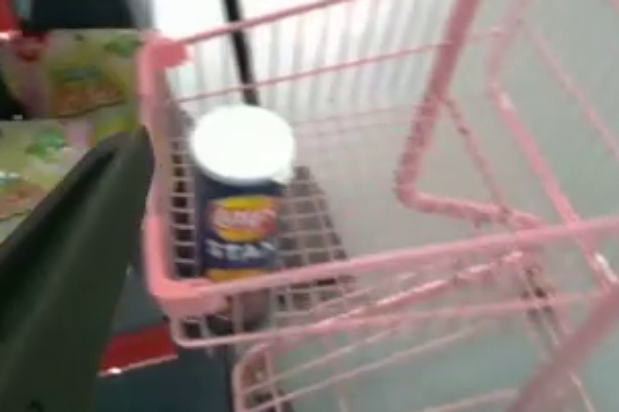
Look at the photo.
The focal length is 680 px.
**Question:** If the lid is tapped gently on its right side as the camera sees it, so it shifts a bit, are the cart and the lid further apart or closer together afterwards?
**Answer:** further apart

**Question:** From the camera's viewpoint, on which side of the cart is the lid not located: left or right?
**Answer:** right

